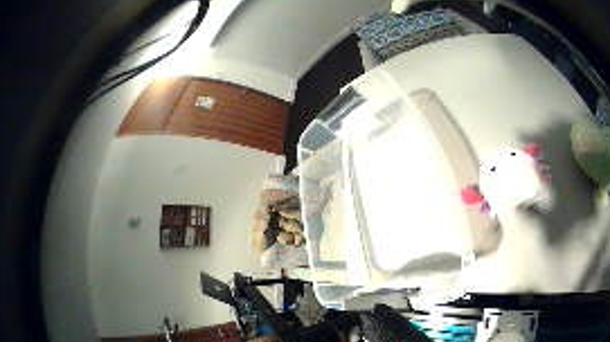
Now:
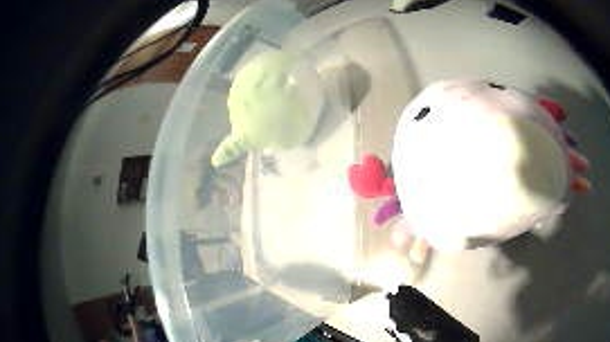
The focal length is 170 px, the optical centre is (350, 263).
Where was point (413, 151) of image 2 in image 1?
[494, 181]
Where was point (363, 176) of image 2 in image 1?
[470, 193]
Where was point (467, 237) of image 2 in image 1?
[517, 204]
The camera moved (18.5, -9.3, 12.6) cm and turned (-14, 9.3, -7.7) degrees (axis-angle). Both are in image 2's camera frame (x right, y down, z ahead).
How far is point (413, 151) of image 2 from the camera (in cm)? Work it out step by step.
Same point in image 1: (494, 181)
Lens distortion: too large to triangulate
Estimated depth: about 7.9 cm
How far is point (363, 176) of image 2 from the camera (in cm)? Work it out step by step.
Same point in image 1: (470, 193)
Lens distortion: too large to triangulate
Estimated depth: about 12.5 cm
